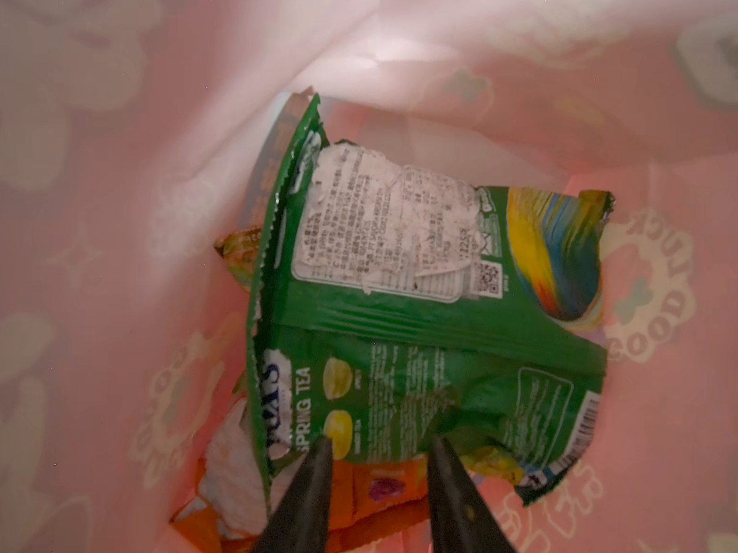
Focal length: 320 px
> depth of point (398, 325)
~10.8 cm
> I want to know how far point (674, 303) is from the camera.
~9.9 cm
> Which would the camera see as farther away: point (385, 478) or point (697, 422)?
point (385, 478)
